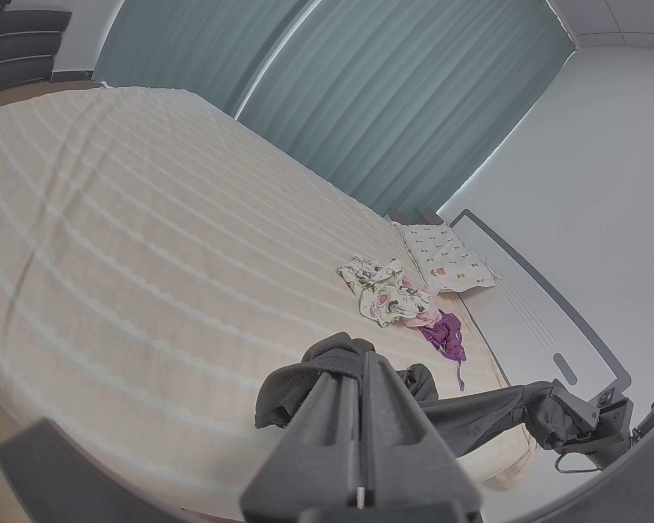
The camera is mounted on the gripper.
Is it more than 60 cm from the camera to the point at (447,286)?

Yes

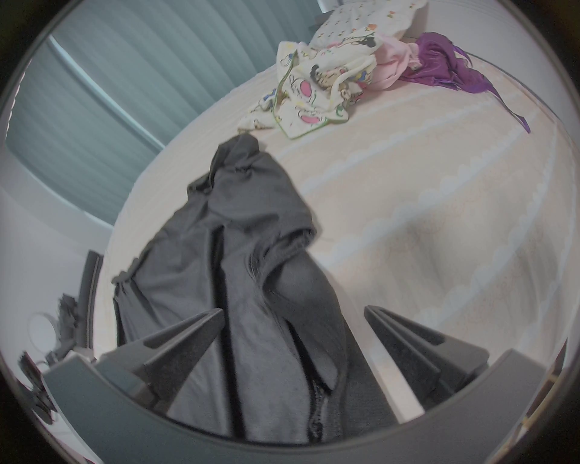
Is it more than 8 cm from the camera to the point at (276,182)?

Yes

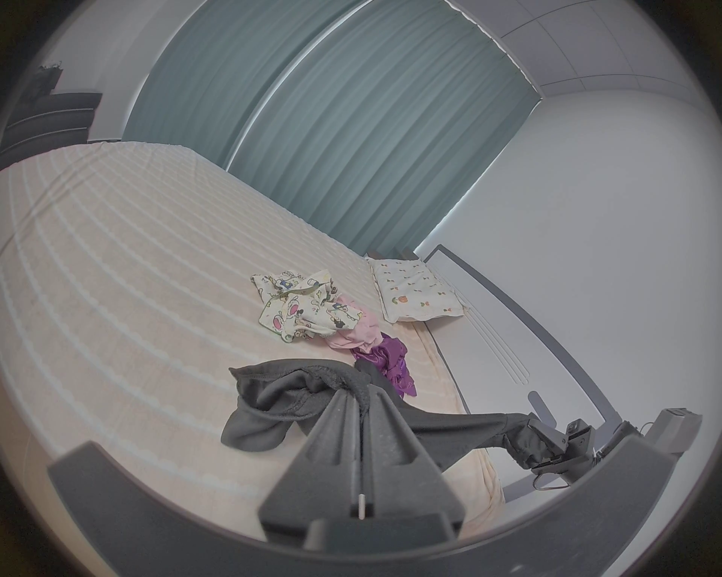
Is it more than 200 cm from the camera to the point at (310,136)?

No

